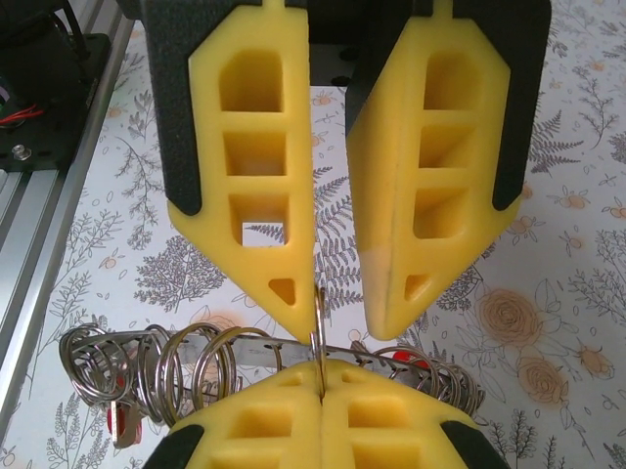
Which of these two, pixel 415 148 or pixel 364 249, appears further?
pixel 364 249

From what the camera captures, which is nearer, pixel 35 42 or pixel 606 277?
pixel 606 277

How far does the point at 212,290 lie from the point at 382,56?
0.708 feet

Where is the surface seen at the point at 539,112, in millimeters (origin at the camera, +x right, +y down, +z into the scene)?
(218, -118, 369)

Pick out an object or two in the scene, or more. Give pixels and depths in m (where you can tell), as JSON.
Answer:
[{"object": "keyring", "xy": [318, 327]}, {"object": "flower-printed tabletop", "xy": [548, 323], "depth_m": 0.251}]

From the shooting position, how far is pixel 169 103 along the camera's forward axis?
0.064 meters

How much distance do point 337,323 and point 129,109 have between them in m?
0.289

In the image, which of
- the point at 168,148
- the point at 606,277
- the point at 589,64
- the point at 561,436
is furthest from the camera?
the point at 589,64

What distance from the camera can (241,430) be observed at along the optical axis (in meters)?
0.068

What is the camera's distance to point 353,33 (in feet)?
0.326

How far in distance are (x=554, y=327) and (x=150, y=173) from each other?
326mm

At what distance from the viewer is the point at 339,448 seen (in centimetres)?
5.7

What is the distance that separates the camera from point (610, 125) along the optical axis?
14.14 inches

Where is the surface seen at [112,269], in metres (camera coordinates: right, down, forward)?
(-0.145, 0.025, 0.271)

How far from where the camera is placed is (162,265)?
0.273 metres

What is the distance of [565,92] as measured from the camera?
386mm

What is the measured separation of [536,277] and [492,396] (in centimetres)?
9.5

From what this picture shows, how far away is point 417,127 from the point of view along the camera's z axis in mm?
70
